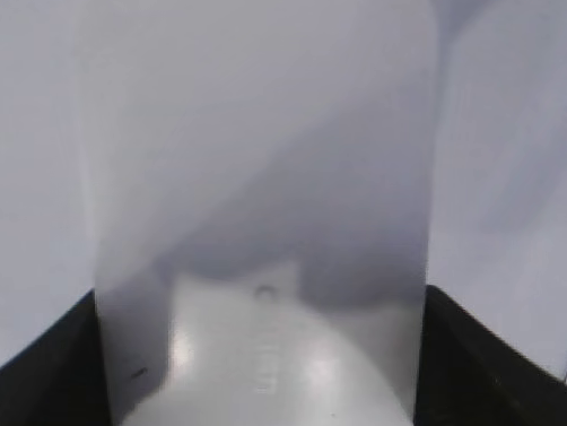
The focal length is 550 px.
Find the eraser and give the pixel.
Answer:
[256,176]

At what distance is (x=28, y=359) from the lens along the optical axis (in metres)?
0.09

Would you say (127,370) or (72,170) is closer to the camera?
(127,370)

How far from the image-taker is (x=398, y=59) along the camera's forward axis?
0.309ft

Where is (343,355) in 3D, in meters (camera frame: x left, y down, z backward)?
(-0.012, 0.028, -0.109)

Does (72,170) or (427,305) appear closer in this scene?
(427,305)

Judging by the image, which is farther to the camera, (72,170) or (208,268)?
(72,170)

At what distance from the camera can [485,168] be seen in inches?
8.23

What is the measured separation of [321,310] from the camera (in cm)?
10.4

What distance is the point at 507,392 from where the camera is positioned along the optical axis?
0.259 feet

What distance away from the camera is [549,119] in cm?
20.3

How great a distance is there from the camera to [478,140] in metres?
0.20

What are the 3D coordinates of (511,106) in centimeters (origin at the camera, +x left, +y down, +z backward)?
(-8.1, -3.8, -20.1)

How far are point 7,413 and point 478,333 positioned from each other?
7.3cm

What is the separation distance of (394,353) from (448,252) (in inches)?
4.67

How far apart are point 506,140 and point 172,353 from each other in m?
0.15

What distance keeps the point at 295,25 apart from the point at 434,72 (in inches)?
4.70

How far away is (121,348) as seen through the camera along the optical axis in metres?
0.10
